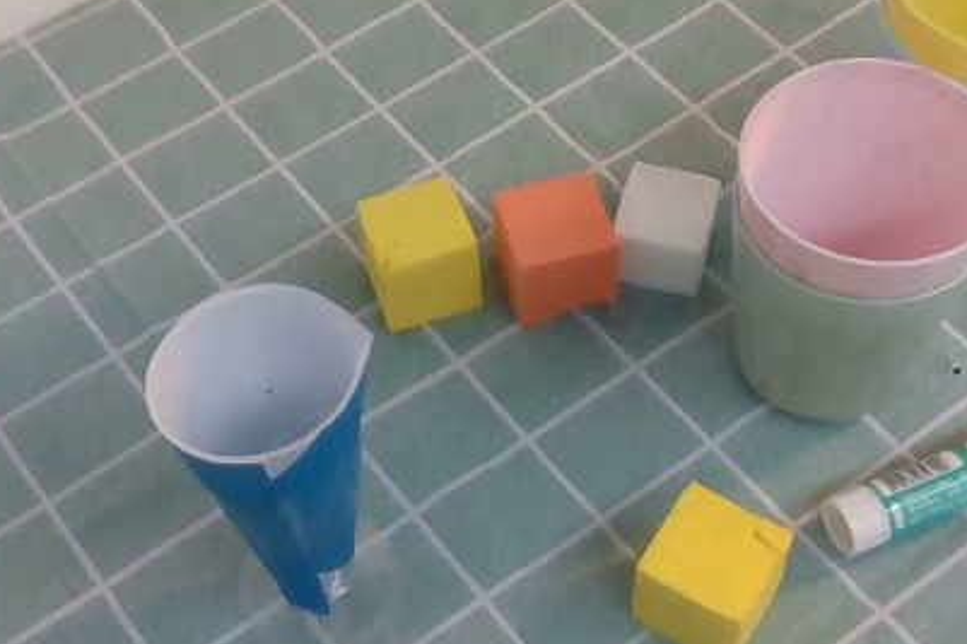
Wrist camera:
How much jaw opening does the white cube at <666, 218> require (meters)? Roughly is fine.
0.03 meters
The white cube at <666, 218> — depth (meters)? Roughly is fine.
0.51 meters
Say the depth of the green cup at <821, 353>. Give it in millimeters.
448 millimeters
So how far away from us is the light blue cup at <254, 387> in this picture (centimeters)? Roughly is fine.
41 centimeters
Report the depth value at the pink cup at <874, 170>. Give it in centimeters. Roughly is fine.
46 centimeters
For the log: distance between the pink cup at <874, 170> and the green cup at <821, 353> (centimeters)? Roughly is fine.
6 centimeters
